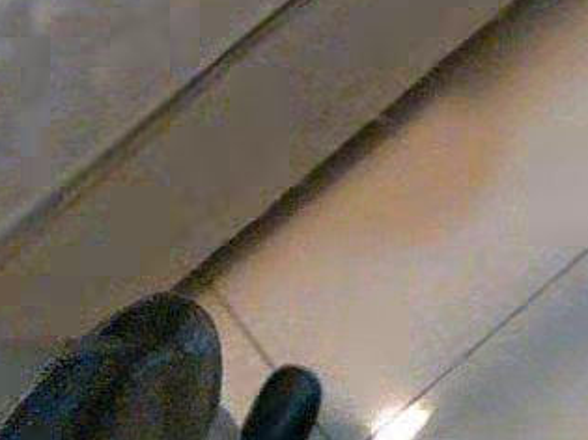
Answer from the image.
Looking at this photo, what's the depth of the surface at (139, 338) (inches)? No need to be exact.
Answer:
3 in.
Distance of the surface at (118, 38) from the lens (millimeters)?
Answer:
505 mm.
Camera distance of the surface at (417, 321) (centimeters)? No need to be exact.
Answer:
74 cm.
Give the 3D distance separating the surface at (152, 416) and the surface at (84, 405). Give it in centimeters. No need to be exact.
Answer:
1 cm.
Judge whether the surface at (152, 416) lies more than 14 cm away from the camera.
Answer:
No.
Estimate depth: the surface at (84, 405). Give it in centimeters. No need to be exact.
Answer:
7 cm.
